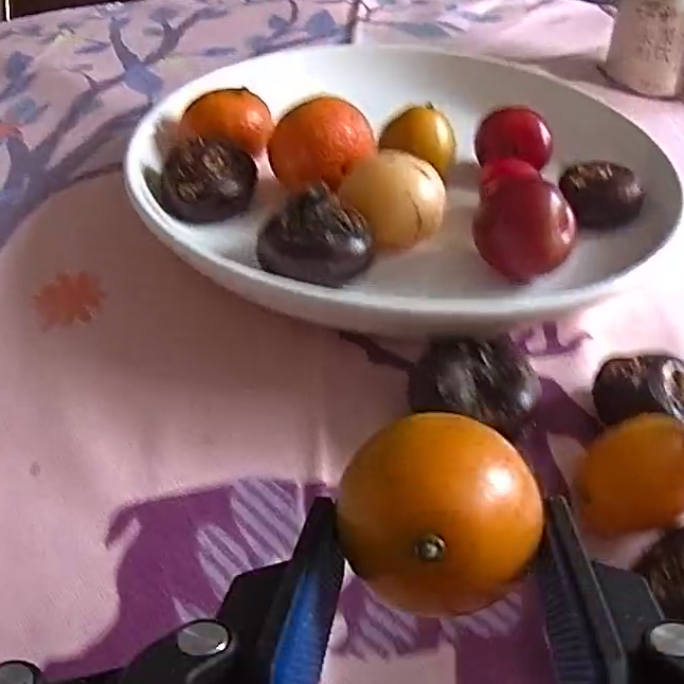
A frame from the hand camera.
Do you know how wide the big orange at pixel x=442, y=513 is, in centimeters? Just the number.
3.5
which of the big orange at pixel x=442, y=513 and the white plate does the camera see from farther away
white plate
I'd like the distance from the camera to the dark fruit at pixel x=483, y=379. (in centimeters) Just the number.
20.4
